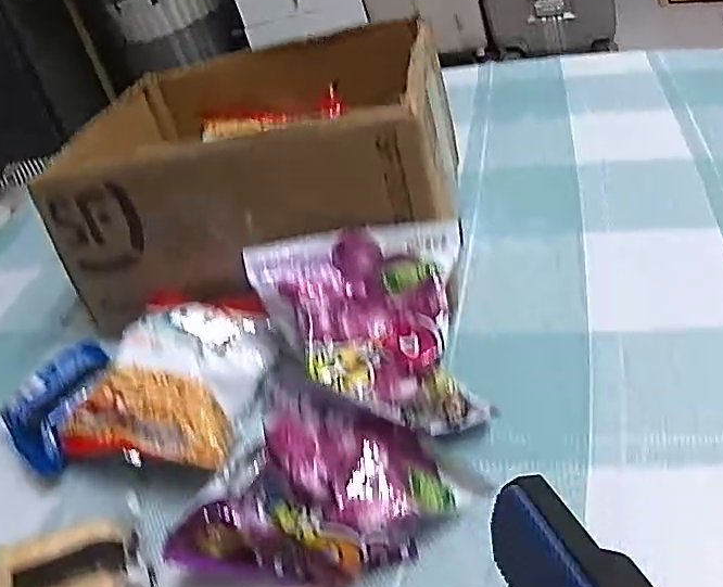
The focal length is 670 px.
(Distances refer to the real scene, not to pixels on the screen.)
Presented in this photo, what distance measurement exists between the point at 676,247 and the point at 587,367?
0.313 feet

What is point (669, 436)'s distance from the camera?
23.0 centimetres

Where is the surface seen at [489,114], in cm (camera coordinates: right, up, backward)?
(9.8, 13.1, -48.0)

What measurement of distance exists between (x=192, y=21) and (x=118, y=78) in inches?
15.52

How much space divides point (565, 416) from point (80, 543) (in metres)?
0.19

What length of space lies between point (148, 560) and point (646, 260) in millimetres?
263

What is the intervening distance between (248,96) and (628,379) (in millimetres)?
289

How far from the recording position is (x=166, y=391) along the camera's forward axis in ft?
0.84

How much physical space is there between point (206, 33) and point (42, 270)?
5.341 feet

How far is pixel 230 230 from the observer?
295 mm

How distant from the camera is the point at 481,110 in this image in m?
0.49

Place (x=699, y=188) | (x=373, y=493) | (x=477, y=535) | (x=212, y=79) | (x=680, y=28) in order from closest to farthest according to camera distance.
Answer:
(x=373, y=493), (x=477, y=535), (x=699, y=188), (x=212, y=79), (x=680, y=28)

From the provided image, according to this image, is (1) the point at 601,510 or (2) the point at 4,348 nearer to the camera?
(1) the point at 601,510

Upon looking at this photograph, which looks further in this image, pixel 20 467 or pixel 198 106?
pixel 198 106

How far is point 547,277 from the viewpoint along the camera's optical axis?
12.61 inches

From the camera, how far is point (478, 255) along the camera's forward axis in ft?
1.13

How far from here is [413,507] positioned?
18.9 cm

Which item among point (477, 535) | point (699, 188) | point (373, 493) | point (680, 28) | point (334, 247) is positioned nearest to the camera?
point (373, 493)

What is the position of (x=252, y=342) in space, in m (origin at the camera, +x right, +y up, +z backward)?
(-0.048, -0.022, -0.291)

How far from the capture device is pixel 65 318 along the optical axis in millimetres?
387

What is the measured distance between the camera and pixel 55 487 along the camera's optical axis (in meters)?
0.27

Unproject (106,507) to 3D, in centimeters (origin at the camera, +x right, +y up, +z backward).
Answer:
(-10.6, -9.2, -26.0)

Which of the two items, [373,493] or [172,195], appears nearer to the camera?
[373,493]
